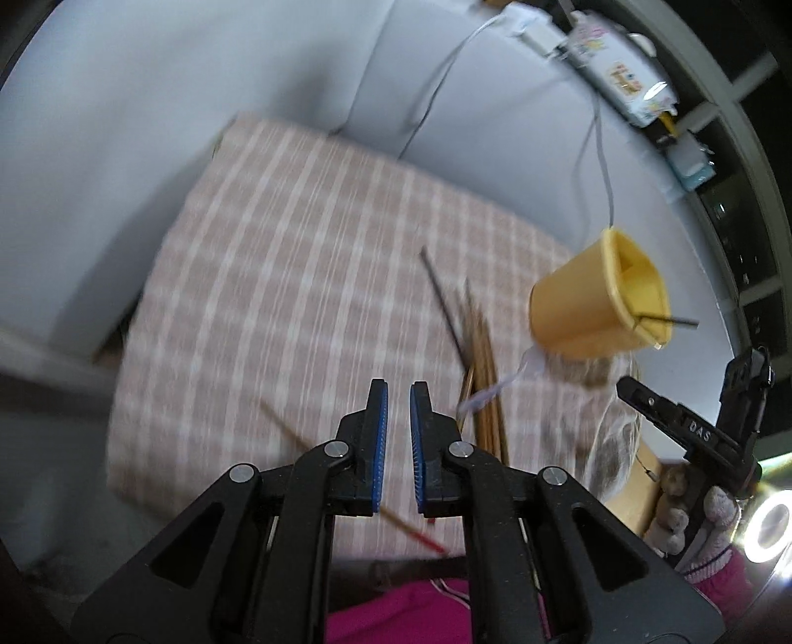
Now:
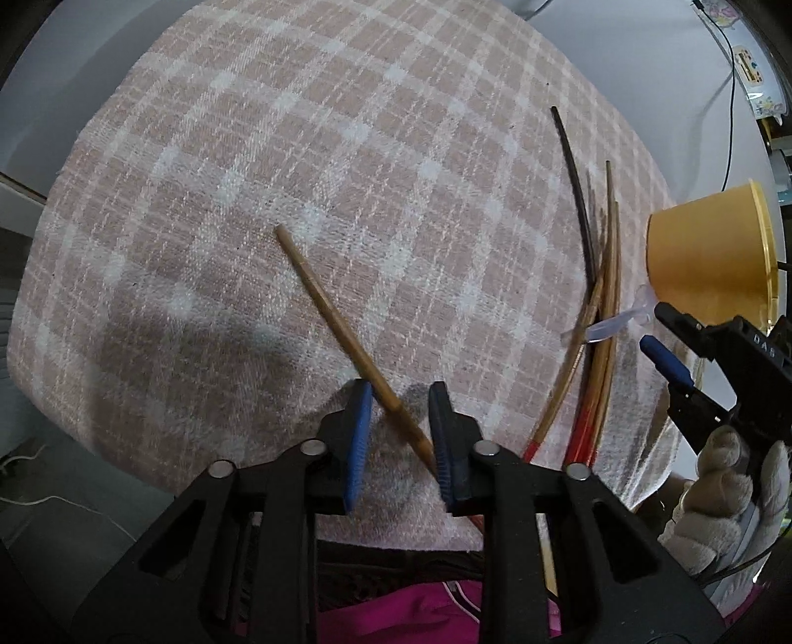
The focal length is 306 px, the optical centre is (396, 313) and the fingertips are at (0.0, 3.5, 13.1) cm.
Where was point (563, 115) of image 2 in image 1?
[432, 251]
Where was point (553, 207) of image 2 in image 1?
[425, 334]
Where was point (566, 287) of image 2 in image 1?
[444, 381]
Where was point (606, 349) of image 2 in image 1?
[486, 411]
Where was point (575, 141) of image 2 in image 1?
[444, 269]
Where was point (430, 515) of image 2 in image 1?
[385, 531]
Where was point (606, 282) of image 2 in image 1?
[475, 368]
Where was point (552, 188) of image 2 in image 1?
[423, 321]
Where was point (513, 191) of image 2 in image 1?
[392, 338]
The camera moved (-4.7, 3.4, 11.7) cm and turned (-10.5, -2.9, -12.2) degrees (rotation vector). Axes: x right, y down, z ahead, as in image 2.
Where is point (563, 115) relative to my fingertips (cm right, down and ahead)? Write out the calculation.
Same point in image 1: (432, 251)
Lens distortion: too large to triangulate
Depth by eye ≈ 14.8 cm
Right of the camera ≈ 11.0 cm
Down from the camera ≈ -13.1 cm
From the fingertips = (right, down, depth) − fingertips = (11.0, -13.1, 14.8) − (0.0, 3.5, 13.1) = (11.0, -16.6, 1.7) cm
Between the fingers? no
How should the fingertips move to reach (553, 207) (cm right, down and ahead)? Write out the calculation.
Same point in image 1: (425, 334)
Lens distortion: too large to triangulate
Depth by eye ≈ 14.4 cm
Right of the camera ≈ 8.5 cm
Down from the camera ≈ -5.8 cm
From the fingertips = (right, down, depth) − fingertips = (8.5, -5.8, 14.4) − (0.0, 3.5, 13.1) = (8.5, -9.3, 1.3) cm
Between the fingers? no
